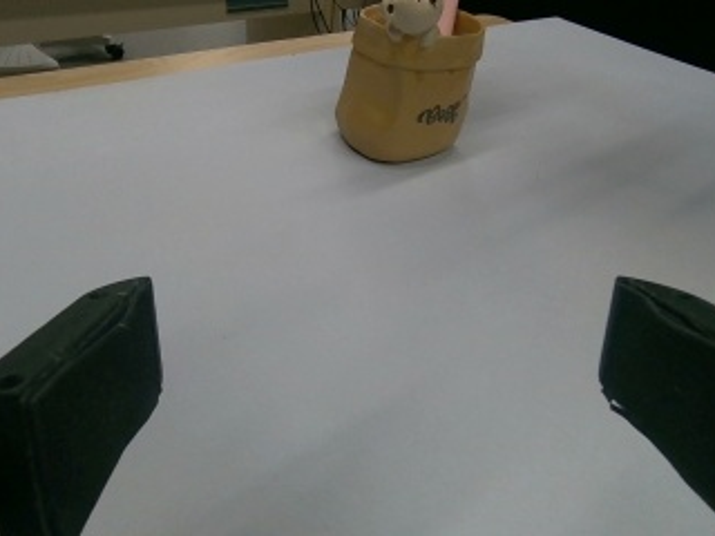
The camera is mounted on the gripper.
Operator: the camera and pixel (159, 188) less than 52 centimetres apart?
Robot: yes
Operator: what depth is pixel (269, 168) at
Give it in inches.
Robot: 11.5 inches
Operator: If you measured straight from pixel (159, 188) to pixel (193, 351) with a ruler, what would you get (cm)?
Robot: 11.8 centimetres
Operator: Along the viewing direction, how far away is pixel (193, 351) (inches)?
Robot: 7.3 inches
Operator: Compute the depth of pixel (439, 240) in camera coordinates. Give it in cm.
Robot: 25.9 centimetres
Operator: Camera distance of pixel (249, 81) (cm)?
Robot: 38.6 centimetres
